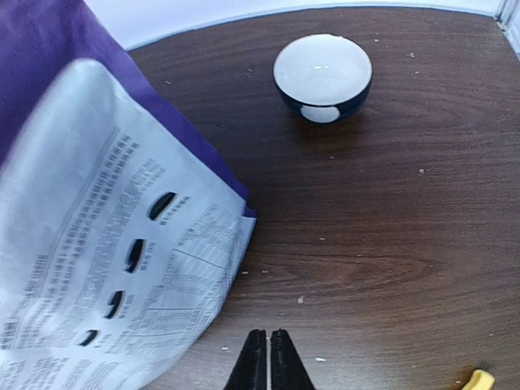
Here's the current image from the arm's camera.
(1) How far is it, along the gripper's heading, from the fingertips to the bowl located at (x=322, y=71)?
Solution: approx. 29.5 cm
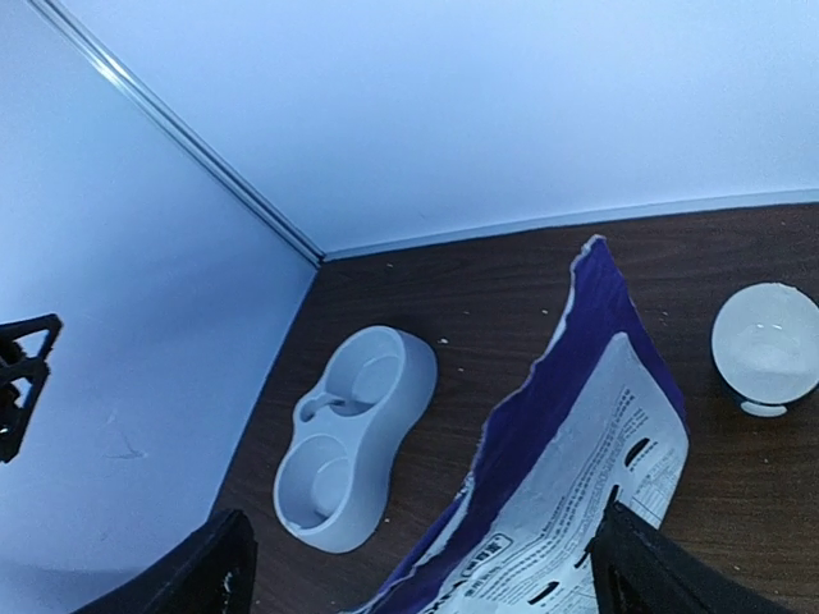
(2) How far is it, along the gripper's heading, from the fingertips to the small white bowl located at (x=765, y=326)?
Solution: approx. 20.5 cm
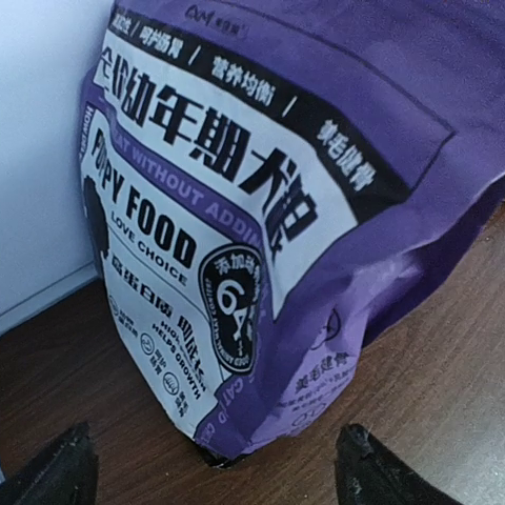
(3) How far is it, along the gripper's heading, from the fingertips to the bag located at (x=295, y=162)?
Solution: approx. 6.7 cm
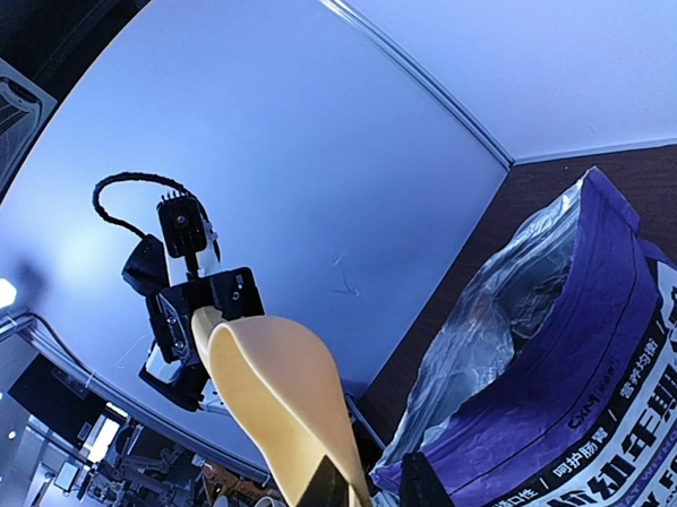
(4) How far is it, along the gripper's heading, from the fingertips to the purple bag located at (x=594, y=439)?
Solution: approx. 4.5 cm
